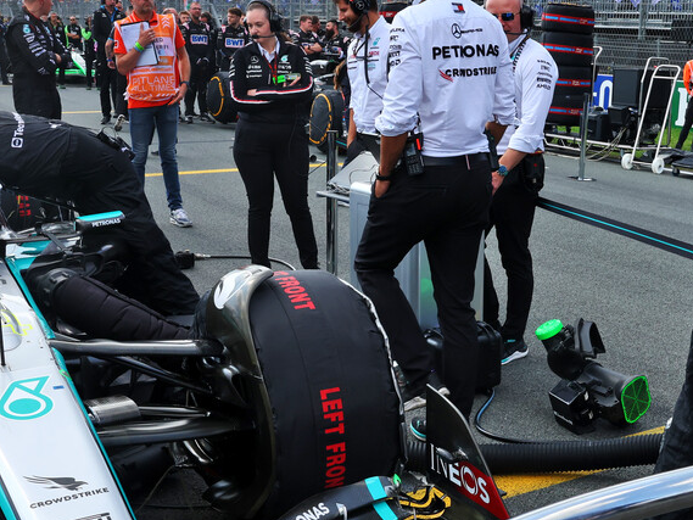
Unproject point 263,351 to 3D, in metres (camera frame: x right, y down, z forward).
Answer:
(-0.23, 0.26, 2.97)

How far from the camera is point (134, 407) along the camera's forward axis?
9.92 ft

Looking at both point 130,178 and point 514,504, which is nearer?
point 514,504

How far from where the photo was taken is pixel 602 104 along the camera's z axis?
1561 centimetres

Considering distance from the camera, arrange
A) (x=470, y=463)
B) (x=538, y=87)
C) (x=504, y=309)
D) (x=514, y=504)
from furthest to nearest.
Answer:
(x=504, y=309) → (x=538, y=87) → (x=514, y=504) → (x=470, y=463)

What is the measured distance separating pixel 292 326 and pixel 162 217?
261 inches

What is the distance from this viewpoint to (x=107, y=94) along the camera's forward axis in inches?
665

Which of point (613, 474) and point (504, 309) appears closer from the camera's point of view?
point (613, 474)

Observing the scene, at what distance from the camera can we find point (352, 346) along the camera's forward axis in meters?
3.04

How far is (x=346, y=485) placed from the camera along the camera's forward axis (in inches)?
113

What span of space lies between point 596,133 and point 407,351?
11.1m

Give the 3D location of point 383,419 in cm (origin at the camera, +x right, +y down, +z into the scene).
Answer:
(11, 47, 299)

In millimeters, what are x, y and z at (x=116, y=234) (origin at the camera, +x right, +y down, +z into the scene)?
(-1090, -117, 5092)

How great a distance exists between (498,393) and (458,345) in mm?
770

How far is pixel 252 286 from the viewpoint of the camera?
10.2 ft

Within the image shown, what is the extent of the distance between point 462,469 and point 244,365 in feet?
2.34

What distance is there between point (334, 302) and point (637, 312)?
11.4 ft

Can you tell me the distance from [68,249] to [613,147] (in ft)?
36.5

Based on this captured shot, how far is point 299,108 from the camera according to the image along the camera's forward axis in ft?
22.7

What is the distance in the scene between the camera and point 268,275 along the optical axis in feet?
10.4

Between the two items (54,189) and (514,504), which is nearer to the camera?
(514,504)

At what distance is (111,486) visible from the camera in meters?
2.52

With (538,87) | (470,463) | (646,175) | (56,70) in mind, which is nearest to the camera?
(470,463)
